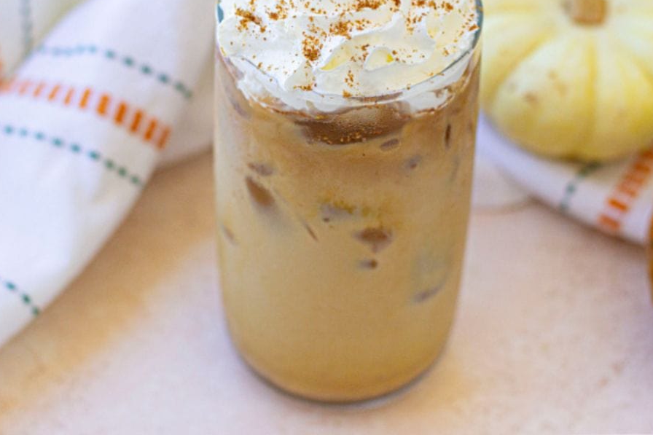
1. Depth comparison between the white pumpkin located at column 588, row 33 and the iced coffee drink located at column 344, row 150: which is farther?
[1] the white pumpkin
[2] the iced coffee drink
[1]
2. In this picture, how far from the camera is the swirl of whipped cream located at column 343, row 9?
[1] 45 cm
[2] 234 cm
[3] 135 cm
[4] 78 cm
[1]
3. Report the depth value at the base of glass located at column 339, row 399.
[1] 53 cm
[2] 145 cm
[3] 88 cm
[1]
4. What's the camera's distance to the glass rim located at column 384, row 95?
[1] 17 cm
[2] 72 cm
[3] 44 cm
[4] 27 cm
[3]
